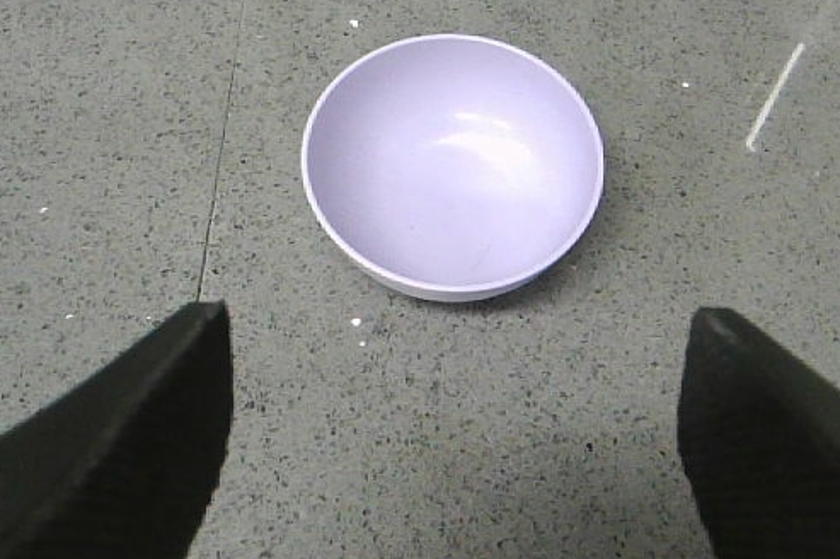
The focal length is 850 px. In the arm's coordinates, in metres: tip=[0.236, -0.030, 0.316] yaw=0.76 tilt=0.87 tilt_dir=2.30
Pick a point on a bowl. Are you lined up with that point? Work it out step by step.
Bowl: pixel (452, 162)
Where the gripper would land if lowered vertically: (425, 530)
Error right in the image ≈ 0.008 m
Error up in the image ≈ 0.165 m
Image right, in the arm's axes = (cos(yaw), sin(yaw)) = (cos(0.76), sin(0.76)) = (0.725, 0.689)
Image up, in the arm's axes = (-sin(yaw), cos(yaw)) = (-0.689, 0.725)
Move = error right × image right + error up × image up = 0.008 × (0.725, 0.689) + 0.165 × (-0.689, 0.725) = (-0.108, 0.125) m
Target = tip + move = (0.236, -0.030) + (-0.108, 0.125) = (0.128, 0.095) m
Length of the move = √((-0.108)² + 0.125²) = 0.165 m
Lined up (within 0.02 m)? 0.165 ≥ 0.02, so no
